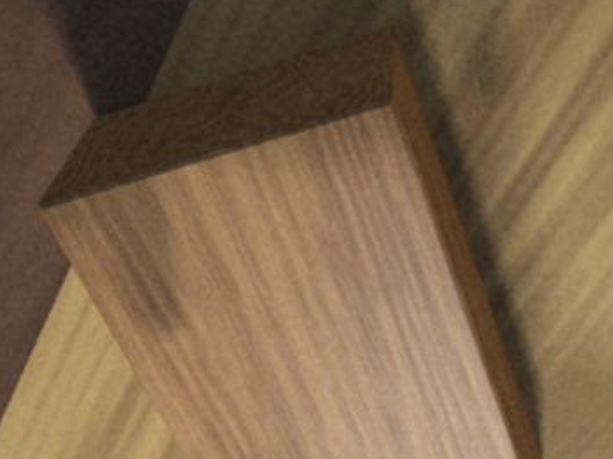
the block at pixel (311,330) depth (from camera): 17 cm
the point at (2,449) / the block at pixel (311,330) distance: 10 cm
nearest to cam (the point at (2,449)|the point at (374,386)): the point at (374,386)
